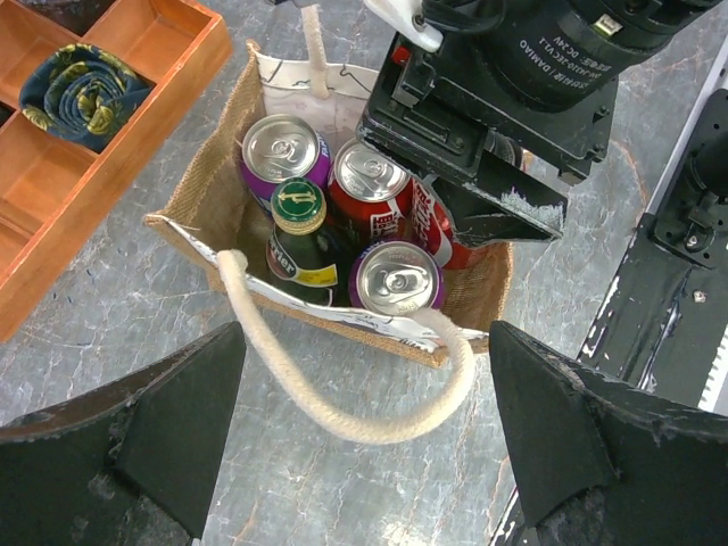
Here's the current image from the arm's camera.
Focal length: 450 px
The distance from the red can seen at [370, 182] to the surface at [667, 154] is 353 mm.
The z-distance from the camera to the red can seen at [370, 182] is 305 mm.
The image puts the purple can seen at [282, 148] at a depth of 309 mm.
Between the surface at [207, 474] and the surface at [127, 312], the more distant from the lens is the surface at [127, 312].
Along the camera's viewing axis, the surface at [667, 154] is 461 mm out.
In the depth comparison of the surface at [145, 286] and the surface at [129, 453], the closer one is the surface at [129, 453].
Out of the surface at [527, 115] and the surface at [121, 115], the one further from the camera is the surface at [121, 115].
